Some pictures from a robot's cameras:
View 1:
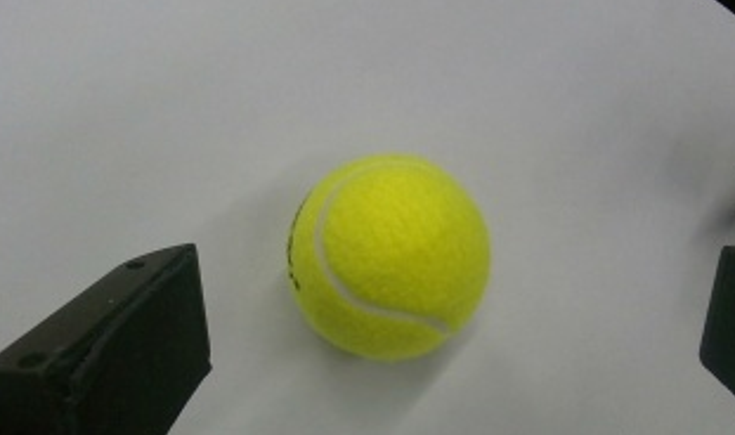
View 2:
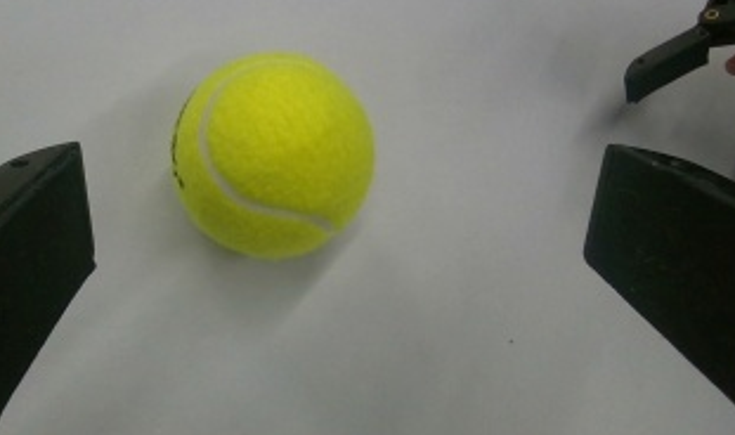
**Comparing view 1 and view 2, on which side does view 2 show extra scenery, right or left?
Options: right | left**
right

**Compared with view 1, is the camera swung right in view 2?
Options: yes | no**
yes

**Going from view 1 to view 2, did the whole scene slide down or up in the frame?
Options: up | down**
up

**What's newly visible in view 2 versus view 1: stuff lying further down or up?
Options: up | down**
down

